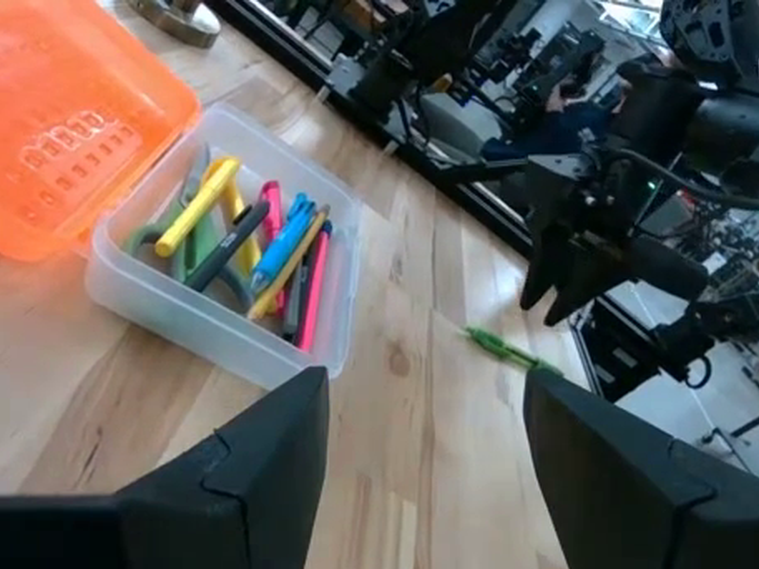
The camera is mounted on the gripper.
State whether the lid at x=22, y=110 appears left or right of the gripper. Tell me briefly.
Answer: Left for the lid at x=22, y=110.
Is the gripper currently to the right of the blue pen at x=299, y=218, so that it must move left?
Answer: yep
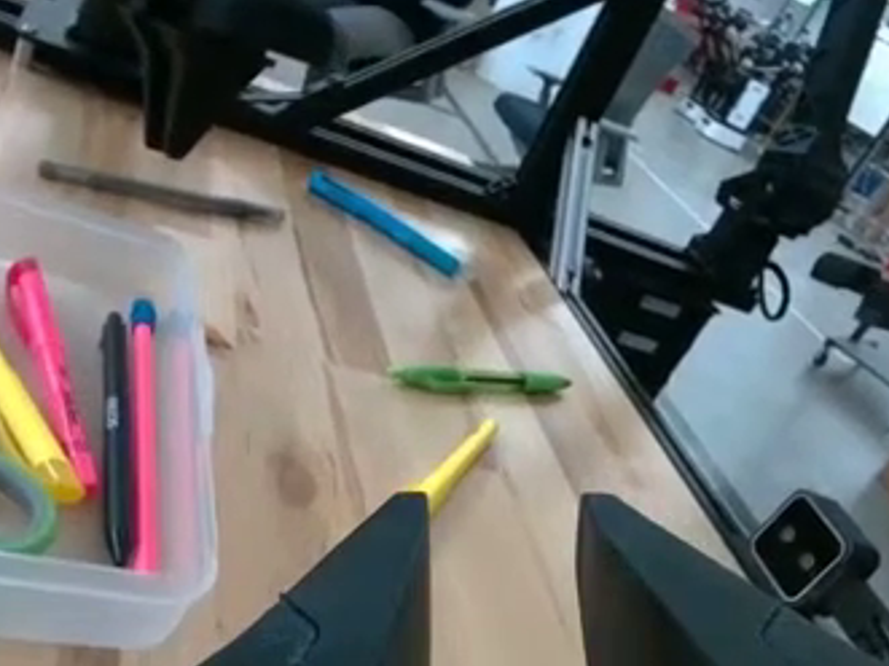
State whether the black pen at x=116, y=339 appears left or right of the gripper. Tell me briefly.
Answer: Left for the black pen at x=116, y=339.
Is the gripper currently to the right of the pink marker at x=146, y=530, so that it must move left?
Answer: yep
